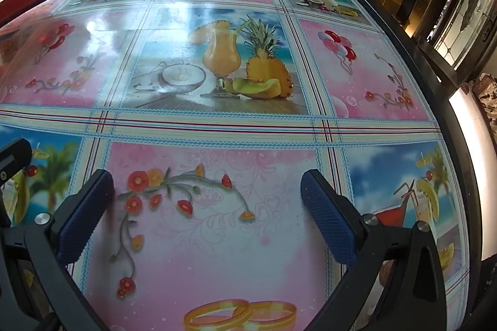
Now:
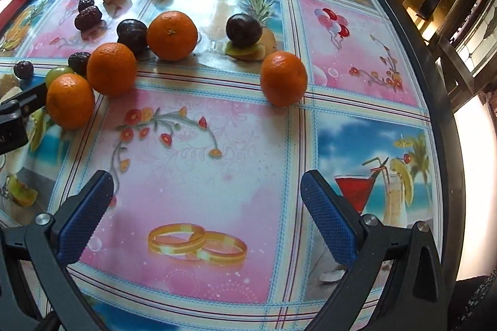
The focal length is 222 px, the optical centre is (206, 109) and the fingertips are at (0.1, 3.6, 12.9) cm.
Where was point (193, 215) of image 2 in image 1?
[232, 289]
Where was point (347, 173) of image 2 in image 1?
[382, 207]
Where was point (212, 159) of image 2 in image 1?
[244, 224]
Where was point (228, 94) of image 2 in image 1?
[250, 142]
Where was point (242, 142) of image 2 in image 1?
[275, 198]
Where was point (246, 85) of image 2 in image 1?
[268, 128]
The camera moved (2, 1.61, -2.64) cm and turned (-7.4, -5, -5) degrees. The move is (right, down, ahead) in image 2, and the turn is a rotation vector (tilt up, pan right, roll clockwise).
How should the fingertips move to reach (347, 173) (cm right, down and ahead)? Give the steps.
Same point in image 1: (382, 207)
Lens distortion: too large to triangulate
Estimated depth ≈ 12.0 cm
Right of the camera ≈ 9.3 cm
Down from the camera ≈ 4.2 cm
Offset = (right, down, depth) - fingertips = (9.3, 4.2, 12.0) - (0.1, 3.6, 12.9) = (9.2, 0.6, -0.9) cm
Would closing now pinch that exact spot? no
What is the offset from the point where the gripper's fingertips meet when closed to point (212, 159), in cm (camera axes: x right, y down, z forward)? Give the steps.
Same point in image 1: (244, 224)
Lens distortion: noticeable, but triangulation still works here
With the camera's turn undone = (244, 224) rotated by (7.4, 5, 5) degrees = (253, 195)
Parallax in x = 253 - 212 = 41 px
Pixels from centre = 253 - 206 = 47 px
Depth = (focal length · move right - pixels from centre · move ahead) / parallax = (222 · 2 - 47 · (-2.64)) / 41 = (444 - (-124.08)) / 41 = 568.08 / 41 = 13.9 cm
Right of the camera = (x - centre x) · depth / focal length = (212 - 206) · 13.9 / 222 = 0.4 cm
Down from the camera = (y - centre y) · depth / focal length = (159 - 109) · 13.9 / 222 = 3.1 cm
Offset = (right, down, depth) - fingertips = (0.4, 3.1, 13.9) - (0.1, 3.6, 12.9) = (0.3, -0.5, 1.0) cm
Would closing now pinch that exact spot? maybe
